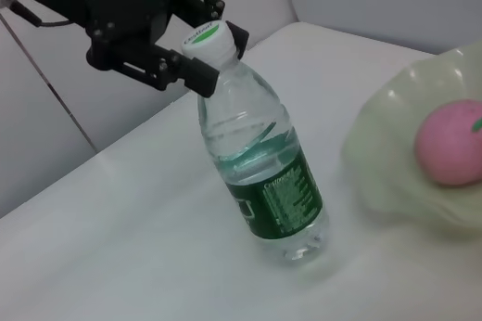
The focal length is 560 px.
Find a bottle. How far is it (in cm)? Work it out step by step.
Pixel: (247, 130)
Edges: (214, 162), (291, 123)
Span in the image = sqrt((291 - 214)^2 + (162 - 123)^2) = 86 px
Physical span: about 6.0 cm
Distance = focal length * physical span / span in the image = 560 * 6.0 / 86 = 39.1 cm
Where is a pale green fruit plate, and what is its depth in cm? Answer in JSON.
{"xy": [393, 186], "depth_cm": 44.4}
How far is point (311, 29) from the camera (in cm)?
78.7
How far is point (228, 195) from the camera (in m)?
0.582
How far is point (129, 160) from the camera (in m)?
0.743
